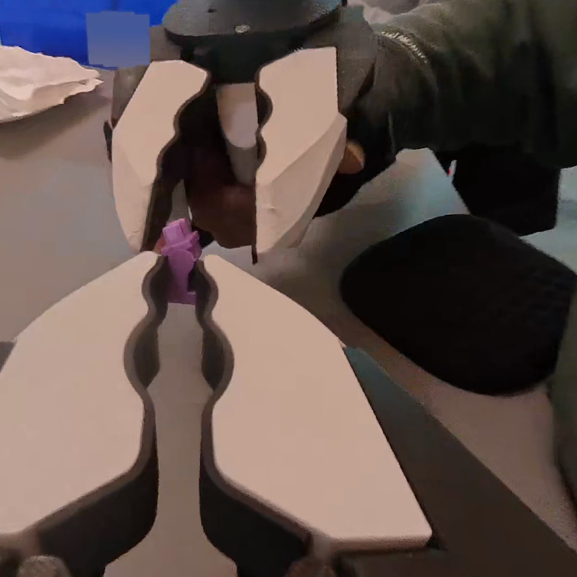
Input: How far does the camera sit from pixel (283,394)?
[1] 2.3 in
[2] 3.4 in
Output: 2
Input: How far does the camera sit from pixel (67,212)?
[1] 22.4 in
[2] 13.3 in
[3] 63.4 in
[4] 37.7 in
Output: 2
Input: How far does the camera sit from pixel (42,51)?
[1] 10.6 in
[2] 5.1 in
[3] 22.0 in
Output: 3
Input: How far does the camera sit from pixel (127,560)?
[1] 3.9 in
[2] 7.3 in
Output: 2
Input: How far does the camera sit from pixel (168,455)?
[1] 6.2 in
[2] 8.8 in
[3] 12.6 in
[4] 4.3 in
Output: 2
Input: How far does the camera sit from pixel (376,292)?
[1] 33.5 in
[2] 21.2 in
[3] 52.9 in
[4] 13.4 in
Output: 4
